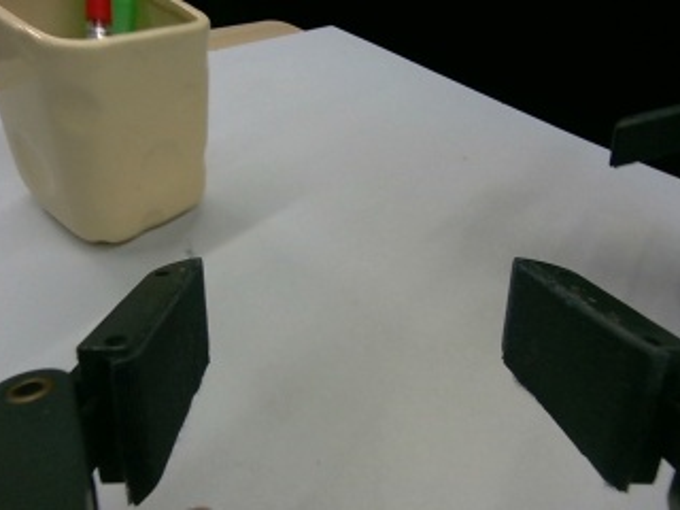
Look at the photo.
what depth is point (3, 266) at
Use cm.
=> It's about 22.5 centimetres away.
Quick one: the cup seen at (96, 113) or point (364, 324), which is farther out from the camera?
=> Point (364, 324) is more distant.
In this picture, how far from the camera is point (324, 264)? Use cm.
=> I'd estimate 27.6 centimetres.
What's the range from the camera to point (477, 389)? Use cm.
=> Roughly 23.2 centimetres.
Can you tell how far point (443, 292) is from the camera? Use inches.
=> Depth: 11.0 inches.
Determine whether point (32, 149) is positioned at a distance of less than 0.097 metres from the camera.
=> no
